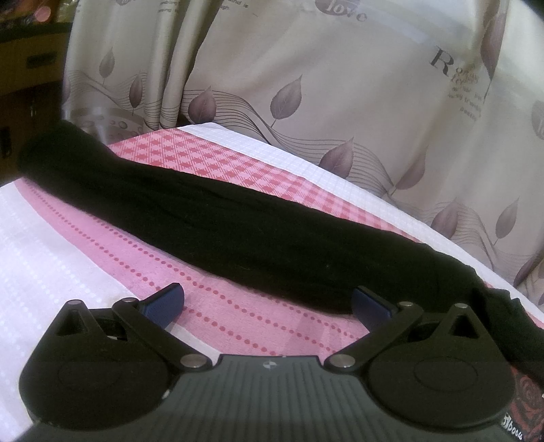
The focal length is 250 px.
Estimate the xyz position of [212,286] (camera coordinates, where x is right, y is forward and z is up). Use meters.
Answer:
(-0.043, 0.165, -0.046)

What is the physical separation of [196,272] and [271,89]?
0.385 m

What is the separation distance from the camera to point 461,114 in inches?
12.55

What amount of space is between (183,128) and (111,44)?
0.416m

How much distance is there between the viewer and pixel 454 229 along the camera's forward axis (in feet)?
1.369

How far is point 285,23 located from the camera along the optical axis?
1.150 ft

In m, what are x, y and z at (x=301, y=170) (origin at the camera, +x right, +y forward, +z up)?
(0.045, 0.431, 0.087)

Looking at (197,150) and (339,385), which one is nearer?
(339,385)

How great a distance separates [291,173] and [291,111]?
0.433 feet

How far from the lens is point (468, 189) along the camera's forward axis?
373mm

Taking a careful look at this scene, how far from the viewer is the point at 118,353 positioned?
0.054 m

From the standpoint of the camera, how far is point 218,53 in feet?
1.273

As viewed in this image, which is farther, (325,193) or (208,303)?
(325,193)

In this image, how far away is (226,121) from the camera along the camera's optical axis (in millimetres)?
476

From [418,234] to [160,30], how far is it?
639mm

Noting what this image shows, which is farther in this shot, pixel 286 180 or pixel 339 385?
pixel 286 180

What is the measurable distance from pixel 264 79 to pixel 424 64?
0.294 m

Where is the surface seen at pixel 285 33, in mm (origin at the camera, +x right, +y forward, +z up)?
(18, 362, 336)

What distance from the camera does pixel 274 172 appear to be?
15.33 inches

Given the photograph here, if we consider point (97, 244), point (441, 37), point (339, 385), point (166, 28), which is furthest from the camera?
point (166, 28)

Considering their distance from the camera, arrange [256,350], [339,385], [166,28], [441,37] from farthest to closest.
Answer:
[166,28] → [441,37] → [256,350] → [339,385]

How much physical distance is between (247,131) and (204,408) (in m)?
0.495

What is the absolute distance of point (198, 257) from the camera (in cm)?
17.8
